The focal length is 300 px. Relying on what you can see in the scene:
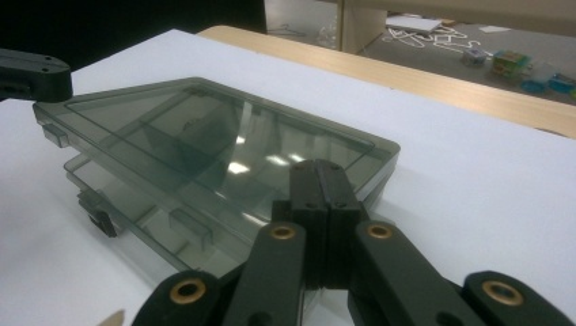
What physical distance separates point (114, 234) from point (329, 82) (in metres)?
0.261

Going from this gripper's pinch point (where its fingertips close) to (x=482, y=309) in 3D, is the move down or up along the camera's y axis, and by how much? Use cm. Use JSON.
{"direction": "down", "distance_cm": 1.9}

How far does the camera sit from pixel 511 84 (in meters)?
1.482

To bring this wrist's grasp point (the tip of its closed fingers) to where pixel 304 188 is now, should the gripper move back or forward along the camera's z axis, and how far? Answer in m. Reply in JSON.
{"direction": "back", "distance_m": 0.026}

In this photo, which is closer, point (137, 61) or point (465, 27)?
point (137, 61)

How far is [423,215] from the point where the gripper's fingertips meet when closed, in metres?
0.130

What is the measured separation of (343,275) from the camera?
3.13 inches

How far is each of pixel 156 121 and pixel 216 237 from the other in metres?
0.137

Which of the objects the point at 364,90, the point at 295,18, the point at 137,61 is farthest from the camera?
the point at 295,18

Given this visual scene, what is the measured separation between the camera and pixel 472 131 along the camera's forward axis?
0.875 ft

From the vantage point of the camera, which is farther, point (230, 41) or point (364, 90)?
point (230, 41)

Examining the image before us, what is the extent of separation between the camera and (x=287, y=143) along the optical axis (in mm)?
216

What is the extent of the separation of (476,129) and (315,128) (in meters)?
0.162

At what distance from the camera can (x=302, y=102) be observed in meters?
0.316

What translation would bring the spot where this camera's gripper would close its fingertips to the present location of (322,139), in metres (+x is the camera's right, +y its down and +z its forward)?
(0.016, -0.023, 0.095)

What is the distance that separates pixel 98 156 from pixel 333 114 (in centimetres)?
20.8

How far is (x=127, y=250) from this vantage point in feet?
0.654

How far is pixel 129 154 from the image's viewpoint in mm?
165

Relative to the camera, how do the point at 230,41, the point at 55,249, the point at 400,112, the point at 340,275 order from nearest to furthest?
the point at 340,275, the point at 55,249, the point at 400,112, the point at 230,41

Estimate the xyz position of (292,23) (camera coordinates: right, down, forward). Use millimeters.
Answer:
(39, -1077, 2275)

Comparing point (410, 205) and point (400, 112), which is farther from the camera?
point (400, 112)

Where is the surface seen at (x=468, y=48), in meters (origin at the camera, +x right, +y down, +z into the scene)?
(1.108, -0.708, 1.803)

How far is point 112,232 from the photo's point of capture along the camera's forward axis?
0.201 meters

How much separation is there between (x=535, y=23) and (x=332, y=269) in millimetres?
1595

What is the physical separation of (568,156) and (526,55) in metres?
1.943

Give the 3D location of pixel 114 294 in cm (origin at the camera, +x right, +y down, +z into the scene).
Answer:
(-10.6, 8.0, 17.9)

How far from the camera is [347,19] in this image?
1605mm
